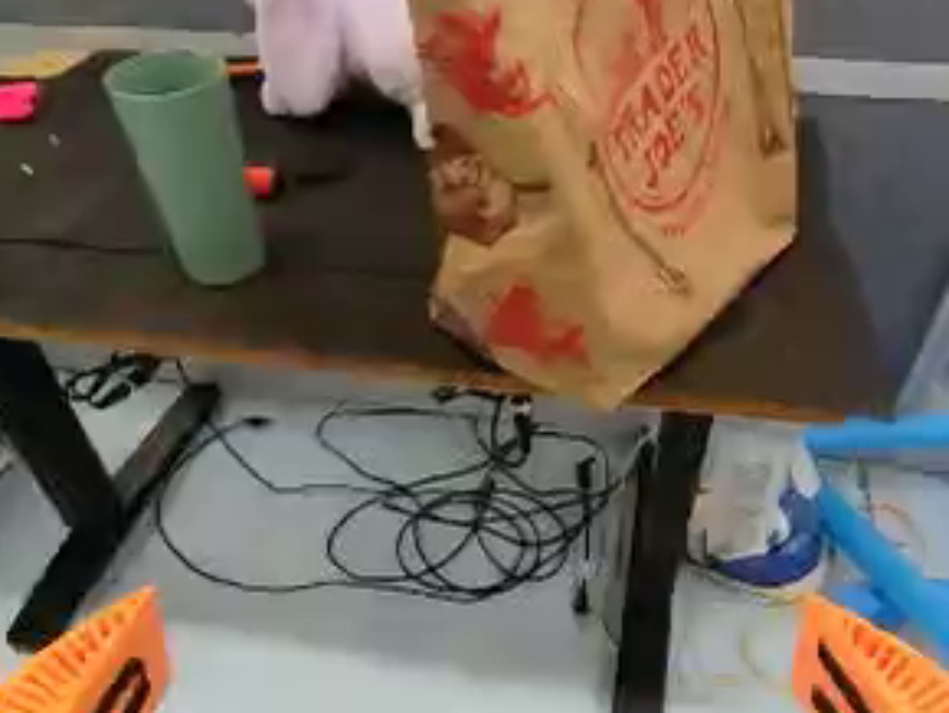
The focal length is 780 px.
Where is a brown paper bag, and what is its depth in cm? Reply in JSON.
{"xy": [616, 63], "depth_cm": 49.9}
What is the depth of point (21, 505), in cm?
134.8
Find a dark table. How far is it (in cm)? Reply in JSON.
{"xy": [387, 309], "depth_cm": 63.5}
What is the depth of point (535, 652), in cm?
112.5
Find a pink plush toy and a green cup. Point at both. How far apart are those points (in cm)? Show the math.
Pink plush toy: pixel (332, 8), depth ≈ 83.1 cm
Green cup: pixel (188, 161), depth ≈ 58.1 cm
Difference in the image plane ≈ 26.4 cm
Depth difference = 83.1 - 58.1 = 25.0 cm
Distance = √(difference in the image plane² + depth difference²) = √(26.4² + 25.0²) = 36.4 cm
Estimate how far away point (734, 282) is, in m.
0.61
